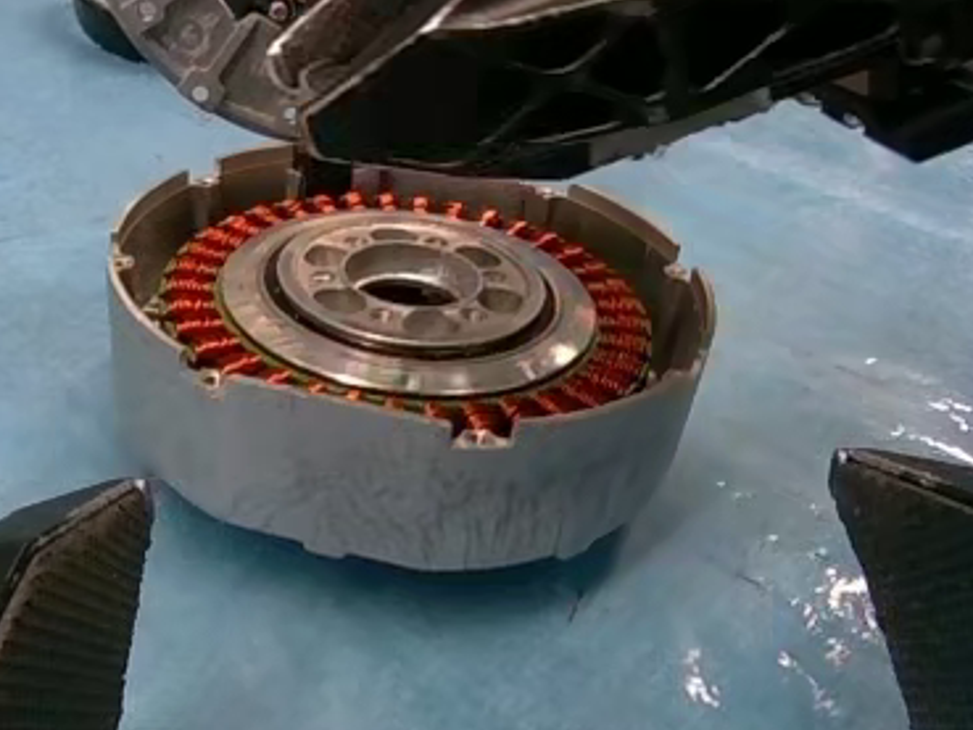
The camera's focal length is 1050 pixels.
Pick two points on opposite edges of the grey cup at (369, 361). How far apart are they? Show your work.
Actual size ≈ 7.7 cm
Edges: (110, 325), (690, 407)
Size in the image = √((690 − 110)² + (407 − 325)²) = 586 px
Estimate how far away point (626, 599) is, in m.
0.146
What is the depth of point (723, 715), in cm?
13.2
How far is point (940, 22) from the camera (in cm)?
10.9
